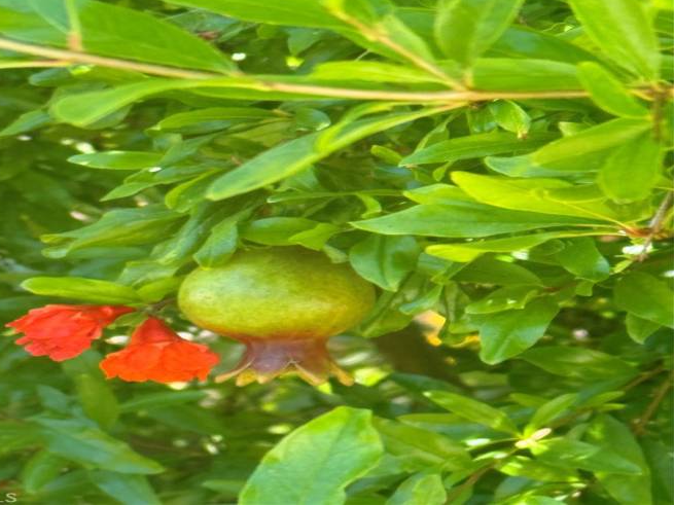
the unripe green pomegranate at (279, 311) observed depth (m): 0.655
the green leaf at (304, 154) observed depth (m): 0.523
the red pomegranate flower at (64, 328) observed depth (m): 0.709
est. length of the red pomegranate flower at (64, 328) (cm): 4.5
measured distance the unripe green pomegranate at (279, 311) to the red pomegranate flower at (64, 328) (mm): 95
